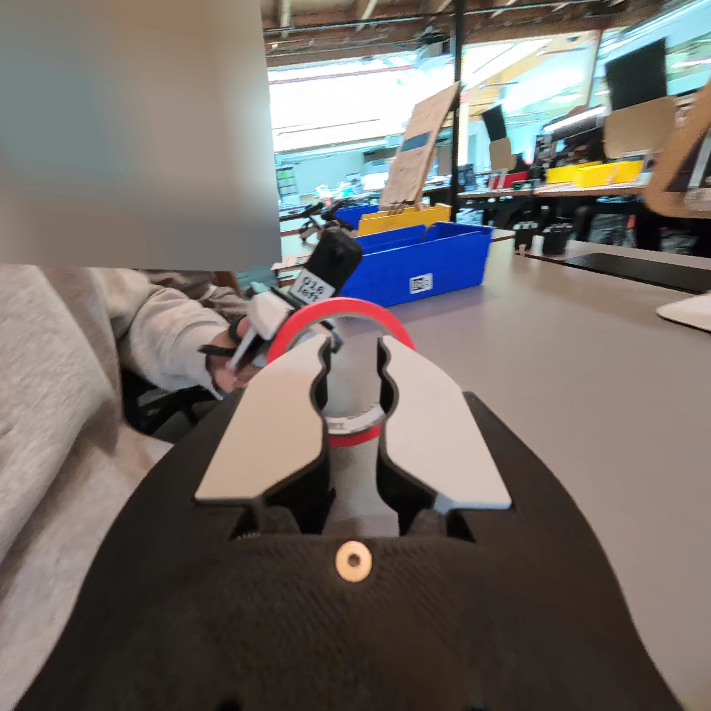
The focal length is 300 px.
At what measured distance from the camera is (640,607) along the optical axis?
0.486 ft

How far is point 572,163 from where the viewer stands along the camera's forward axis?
2.24m

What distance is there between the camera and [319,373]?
103 mm

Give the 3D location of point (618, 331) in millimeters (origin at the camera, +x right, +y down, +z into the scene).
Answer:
(325, -29, 368)

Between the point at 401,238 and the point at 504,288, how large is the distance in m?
0.27

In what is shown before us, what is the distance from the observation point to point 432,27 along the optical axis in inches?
190.19

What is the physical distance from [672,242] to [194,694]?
9.255 ft

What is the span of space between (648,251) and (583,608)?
0.83 metres

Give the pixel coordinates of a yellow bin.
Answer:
[400, 221]

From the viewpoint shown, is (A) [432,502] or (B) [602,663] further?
(A) [432,502]

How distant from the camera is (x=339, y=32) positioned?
15.531 feet

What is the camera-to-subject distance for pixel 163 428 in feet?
4.77

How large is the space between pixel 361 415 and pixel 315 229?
55.06 inches

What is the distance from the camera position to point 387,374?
0.10 m

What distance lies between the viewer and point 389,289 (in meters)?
0.54

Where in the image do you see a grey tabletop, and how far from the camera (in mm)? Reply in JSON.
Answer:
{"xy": [538, 384], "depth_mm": 305}

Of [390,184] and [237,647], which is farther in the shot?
[390,184]

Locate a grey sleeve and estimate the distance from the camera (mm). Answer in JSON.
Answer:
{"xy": [165, 323], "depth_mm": 371}

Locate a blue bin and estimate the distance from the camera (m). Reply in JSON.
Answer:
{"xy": [415, 269], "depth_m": 0.530}

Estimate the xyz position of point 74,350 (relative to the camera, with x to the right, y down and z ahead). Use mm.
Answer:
(-223, -4, 237)

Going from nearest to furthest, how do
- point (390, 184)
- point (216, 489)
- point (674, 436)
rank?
point (216, 489) → point (674, 436) → point (390, 184)
